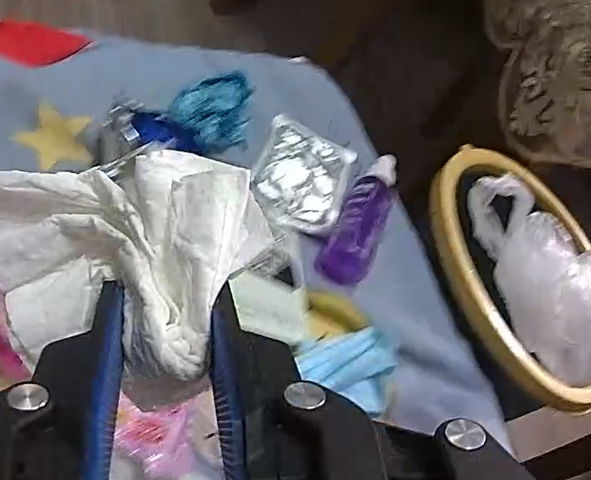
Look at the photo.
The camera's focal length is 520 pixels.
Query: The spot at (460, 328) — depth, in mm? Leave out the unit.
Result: 365
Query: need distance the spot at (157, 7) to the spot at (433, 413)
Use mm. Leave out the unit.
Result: 820
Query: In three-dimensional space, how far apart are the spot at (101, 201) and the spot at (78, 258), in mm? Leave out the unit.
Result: 17
